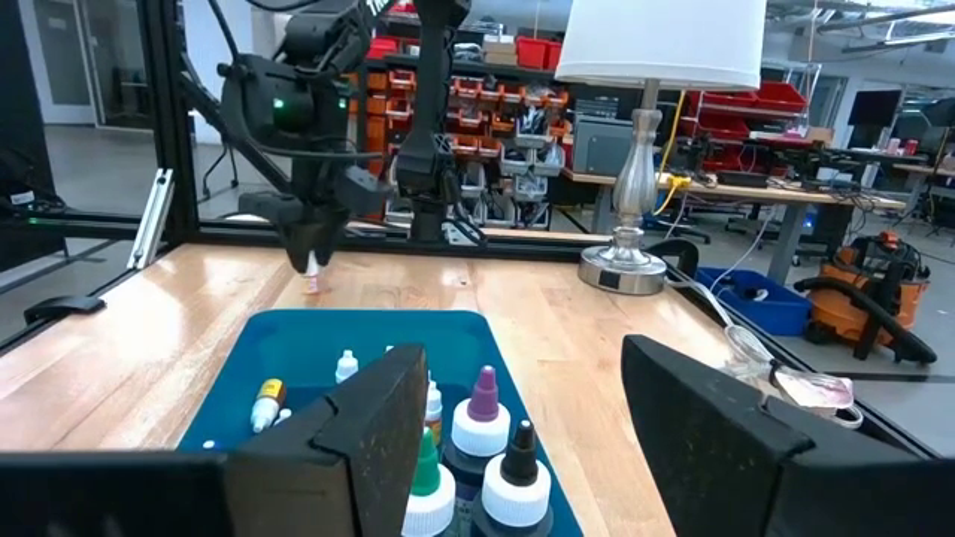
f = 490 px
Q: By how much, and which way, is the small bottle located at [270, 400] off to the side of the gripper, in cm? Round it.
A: 16 to the left
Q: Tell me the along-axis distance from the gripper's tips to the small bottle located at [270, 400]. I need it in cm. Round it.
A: 20
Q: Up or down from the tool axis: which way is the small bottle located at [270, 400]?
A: down
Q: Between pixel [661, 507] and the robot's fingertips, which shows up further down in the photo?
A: pixel [661, 507]
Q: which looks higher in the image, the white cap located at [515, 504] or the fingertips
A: the fingertips
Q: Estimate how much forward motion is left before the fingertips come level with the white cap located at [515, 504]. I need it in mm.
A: 48
